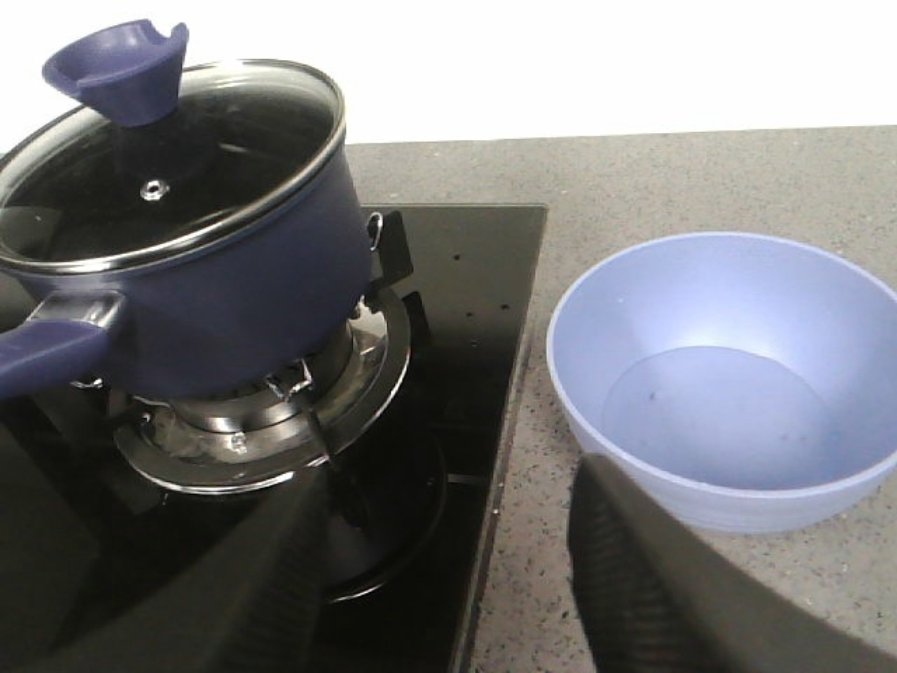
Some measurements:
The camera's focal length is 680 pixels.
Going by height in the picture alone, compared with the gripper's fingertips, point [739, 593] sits lower.
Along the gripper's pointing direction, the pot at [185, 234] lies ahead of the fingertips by 16 cm.
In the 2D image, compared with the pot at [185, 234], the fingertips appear lower.
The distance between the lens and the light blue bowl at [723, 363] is 35 cm.
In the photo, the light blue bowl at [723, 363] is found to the right of the gripper.
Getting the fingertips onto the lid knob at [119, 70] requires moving 13 cm to the left, 7 cm up and 19 cm forward.
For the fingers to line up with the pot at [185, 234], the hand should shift 10 cm to the left.
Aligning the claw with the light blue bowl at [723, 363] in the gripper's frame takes 14 cm to the right and 7 cm down.
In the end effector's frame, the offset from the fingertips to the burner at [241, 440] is 11 cm to the left, 12 cm down and 22 cm forward.
